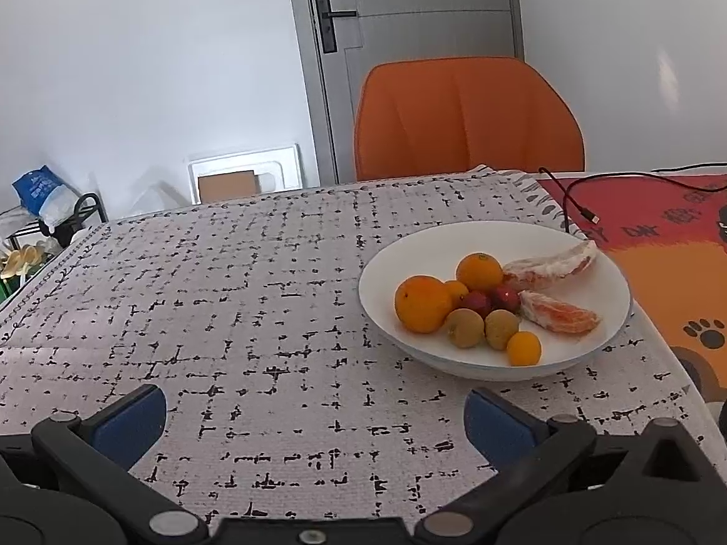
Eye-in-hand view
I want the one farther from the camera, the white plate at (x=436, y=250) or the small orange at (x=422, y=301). The white plate
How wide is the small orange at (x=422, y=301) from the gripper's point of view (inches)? About 1.6 in
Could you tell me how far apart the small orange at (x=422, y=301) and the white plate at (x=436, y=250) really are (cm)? About 9.4 cm
